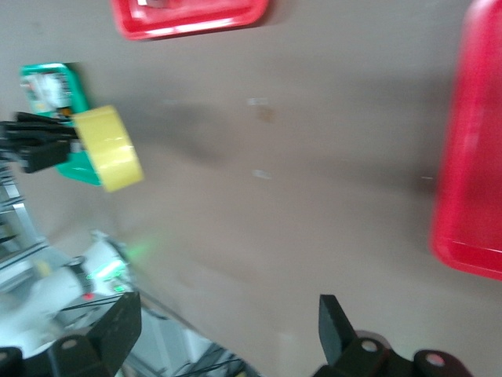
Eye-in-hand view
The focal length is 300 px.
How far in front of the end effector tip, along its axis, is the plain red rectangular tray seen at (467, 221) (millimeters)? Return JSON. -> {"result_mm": 229}
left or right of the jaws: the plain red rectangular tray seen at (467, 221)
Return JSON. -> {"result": "right"}
